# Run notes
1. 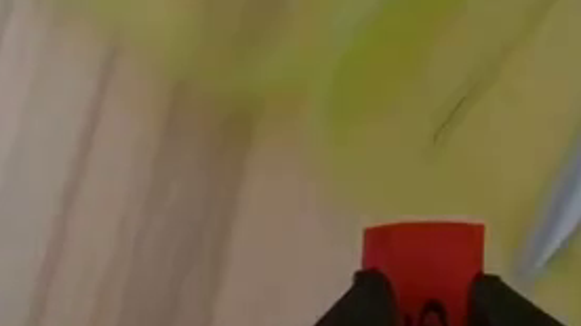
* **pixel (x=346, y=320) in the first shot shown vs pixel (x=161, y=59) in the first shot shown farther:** pixel (x=161, y=59) in the first shot shown
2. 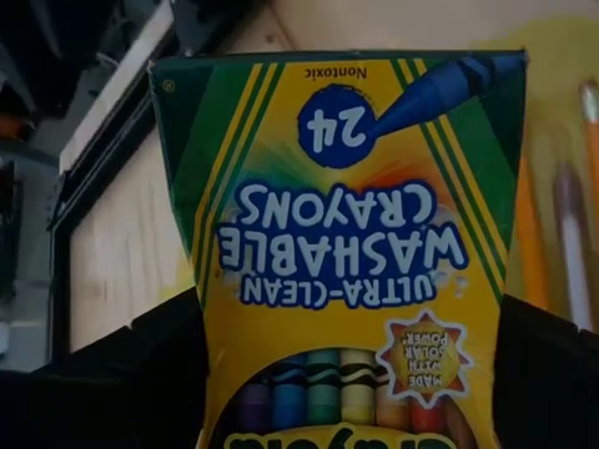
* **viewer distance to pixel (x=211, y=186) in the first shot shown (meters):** 0.201
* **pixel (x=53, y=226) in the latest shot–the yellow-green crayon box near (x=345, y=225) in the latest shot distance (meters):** 0.559
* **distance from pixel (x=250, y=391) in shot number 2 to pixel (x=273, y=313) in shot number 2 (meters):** 0.018
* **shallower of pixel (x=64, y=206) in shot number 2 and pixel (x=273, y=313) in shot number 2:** pixel (x=273, y=313) in shot number 2
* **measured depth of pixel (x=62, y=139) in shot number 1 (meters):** 0.215
